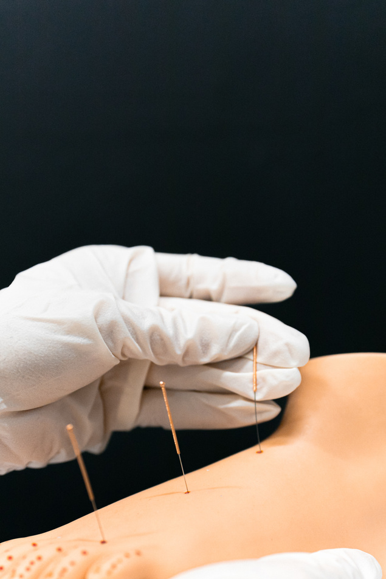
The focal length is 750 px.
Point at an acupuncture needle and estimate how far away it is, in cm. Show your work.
Position in the image: (84, 476)
Edge pixels: (68, 424), (105, 542)
Apparent size = sqrt((105 - 68)**2 + (542 - 424)**2) = 124 px
Actual size ~ 5.2 cm
Depth = focal length * actual size / apparent size = 750 * 5.2 / 124 = 31.5 cm
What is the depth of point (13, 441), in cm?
36.5
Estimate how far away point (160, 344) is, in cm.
37.5
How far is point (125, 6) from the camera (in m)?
0.473
